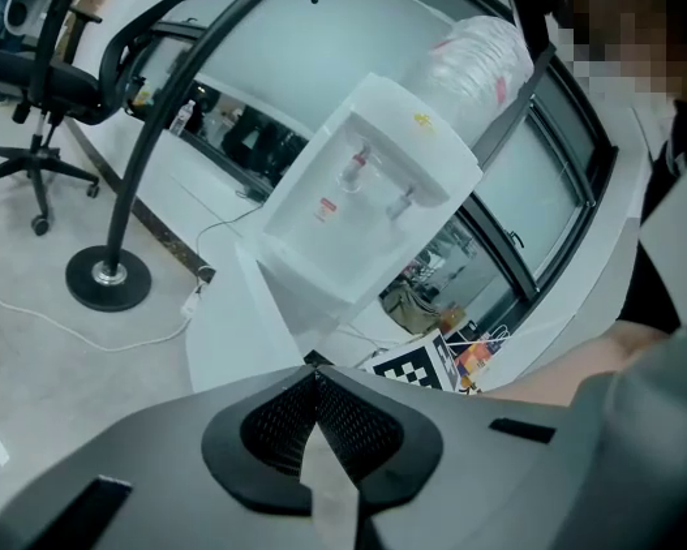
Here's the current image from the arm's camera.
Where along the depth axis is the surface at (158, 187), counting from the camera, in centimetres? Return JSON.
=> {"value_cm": 59.7}
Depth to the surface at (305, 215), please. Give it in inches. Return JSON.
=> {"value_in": 15.4}
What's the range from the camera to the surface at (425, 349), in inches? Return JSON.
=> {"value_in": 6.6}
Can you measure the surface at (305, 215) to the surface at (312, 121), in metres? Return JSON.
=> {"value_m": 0.817}
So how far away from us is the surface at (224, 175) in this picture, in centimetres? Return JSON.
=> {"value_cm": 76.9}
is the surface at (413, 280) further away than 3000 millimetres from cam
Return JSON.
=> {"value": false}
